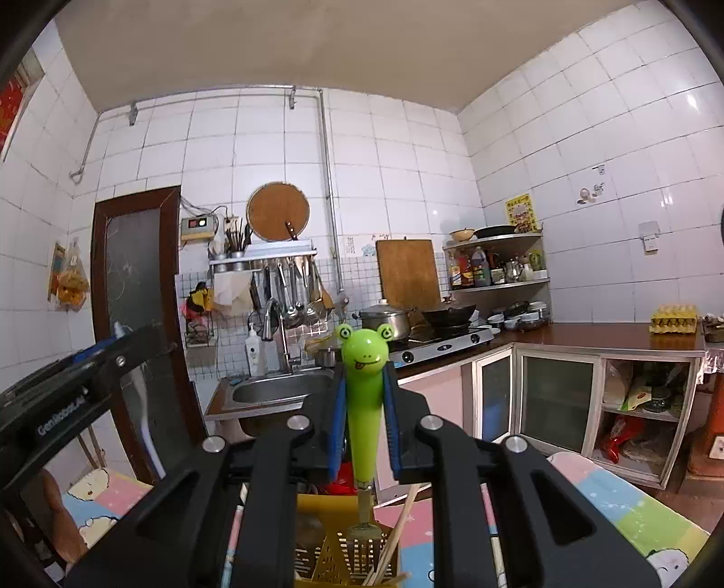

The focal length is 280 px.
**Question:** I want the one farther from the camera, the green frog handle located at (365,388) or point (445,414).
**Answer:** It would be point (445,414).

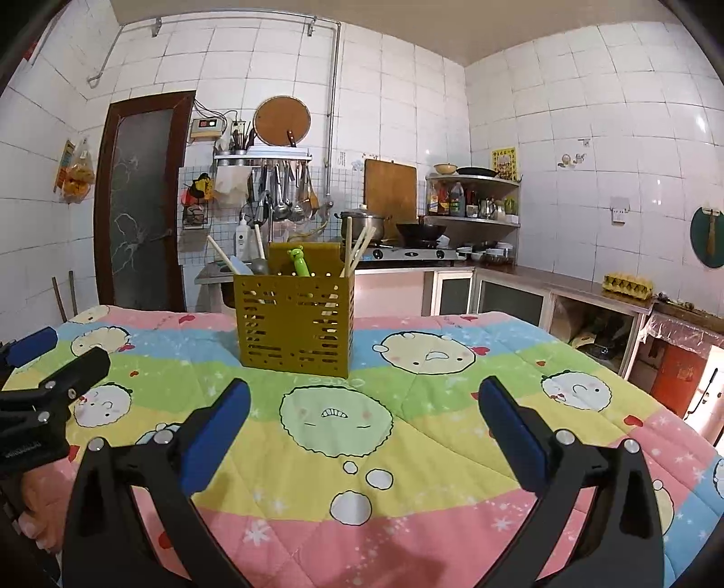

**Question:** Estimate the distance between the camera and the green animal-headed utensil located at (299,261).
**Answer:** 0.38 metres, roughly.

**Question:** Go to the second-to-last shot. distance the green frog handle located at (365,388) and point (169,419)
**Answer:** 1.76 metres

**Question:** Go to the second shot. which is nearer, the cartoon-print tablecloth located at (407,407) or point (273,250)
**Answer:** I'd say the cartoon-print tablecloth located at (407,407).

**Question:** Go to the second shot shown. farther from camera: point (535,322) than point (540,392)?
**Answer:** Yes.

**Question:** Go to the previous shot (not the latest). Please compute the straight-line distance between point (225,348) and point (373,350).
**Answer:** Roughly 1.52 metres in a straight line.

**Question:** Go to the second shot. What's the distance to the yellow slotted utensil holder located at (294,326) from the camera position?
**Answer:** Somewhere near 0.34 metres.

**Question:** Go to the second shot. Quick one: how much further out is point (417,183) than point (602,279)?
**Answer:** Something like 0.71 metres.

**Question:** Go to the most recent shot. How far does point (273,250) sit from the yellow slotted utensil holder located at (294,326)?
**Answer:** I'd say 0.13 metres.

